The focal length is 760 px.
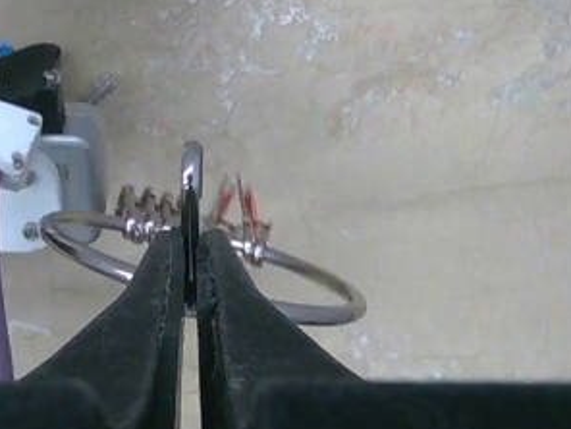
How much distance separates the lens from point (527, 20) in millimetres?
393

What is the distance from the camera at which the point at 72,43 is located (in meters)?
0.38

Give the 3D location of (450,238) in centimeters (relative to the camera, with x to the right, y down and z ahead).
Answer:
(8.1, 1.1, 39.1)

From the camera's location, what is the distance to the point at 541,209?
0.39 m

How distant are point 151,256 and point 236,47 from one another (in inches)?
11.11

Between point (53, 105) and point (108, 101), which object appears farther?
point (108, 101)

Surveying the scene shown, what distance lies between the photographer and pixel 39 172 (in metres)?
0.22

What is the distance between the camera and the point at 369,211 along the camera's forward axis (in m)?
0.39

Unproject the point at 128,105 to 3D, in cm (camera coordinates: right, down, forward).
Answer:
(-8.1, -5.6, 38.3)

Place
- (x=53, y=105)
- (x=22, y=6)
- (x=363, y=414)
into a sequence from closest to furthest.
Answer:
(x=363, y=414), (x=53, y=105), (x=22, y=6)

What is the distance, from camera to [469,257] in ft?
1.28

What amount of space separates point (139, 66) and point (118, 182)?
61mm

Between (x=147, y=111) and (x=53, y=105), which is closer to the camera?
(x=53, y=105)

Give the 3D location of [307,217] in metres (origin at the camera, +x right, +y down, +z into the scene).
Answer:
(0.010, 0.001, 0.387)

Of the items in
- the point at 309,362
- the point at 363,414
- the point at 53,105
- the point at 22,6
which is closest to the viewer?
the point at 363,414

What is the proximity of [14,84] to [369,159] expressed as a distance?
0.21 meters

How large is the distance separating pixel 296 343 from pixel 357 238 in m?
0.30

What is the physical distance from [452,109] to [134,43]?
0.544 feet

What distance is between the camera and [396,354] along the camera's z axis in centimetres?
39.0

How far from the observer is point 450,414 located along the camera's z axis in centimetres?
3.5

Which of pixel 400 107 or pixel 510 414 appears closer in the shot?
pixel 510 414

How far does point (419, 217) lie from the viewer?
1.280 feet
